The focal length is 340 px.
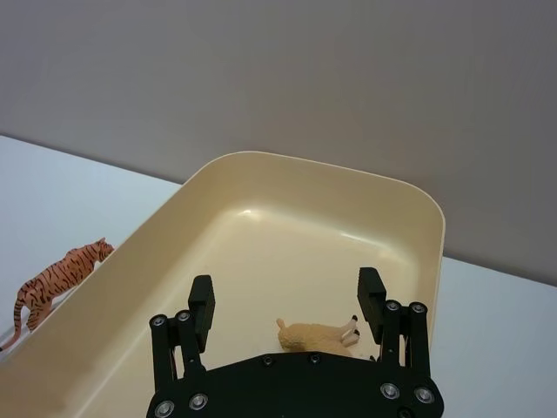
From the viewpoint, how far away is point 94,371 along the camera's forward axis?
286mm

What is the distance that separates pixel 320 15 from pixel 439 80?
9.9cm

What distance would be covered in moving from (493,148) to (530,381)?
7.20 inches

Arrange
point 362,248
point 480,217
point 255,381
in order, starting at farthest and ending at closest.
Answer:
point 362,248 > point 480,217 > point 255,381

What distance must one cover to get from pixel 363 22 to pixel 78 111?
41.0 centimetres

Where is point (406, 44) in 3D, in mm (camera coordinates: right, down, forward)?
(91, -116, 240)

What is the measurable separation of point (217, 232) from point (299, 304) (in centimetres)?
13.2

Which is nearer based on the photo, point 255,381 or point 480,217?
point 255,381

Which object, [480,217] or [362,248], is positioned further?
[362,248]

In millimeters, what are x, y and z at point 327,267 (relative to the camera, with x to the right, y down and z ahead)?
(52, 60, 353)

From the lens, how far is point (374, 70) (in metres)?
0.263

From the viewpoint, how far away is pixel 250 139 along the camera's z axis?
375mm

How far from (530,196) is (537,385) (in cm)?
14.6

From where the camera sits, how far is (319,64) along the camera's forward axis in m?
0.279

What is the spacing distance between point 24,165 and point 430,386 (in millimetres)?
632

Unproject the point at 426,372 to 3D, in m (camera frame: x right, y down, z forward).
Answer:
(0.054, 0.059, 0.124)

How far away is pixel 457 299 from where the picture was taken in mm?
316

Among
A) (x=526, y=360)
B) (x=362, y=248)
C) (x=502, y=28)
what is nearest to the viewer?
(x=502, y=28)

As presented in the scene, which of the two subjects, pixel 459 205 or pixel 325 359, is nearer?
pixel 325 359

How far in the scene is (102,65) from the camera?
394mm

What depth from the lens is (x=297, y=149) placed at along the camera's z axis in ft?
1.161

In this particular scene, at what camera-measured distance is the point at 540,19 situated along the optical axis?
20.0 centimetres

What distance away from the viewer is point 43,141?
0.566 meters
